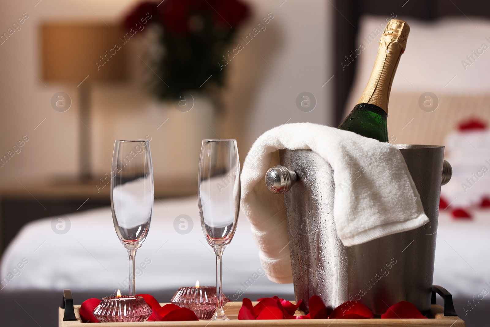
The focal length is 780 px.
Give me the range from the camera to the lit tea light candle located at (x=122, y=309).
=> About 86.4 cm from the camera.
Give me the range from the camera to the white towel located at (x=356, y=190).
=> About 84.5 cm from the camera.
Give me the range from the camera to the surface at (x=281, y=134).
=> About 92.5 cm from the camera.
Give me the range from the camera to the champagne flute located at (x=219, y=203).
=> About 89.8 cm from the camera.
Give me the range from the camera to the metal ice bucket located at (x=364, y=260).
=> About 87.8 cm from the camera.
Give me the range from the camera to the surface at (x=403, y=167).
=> About 85.5 cm from the camera.
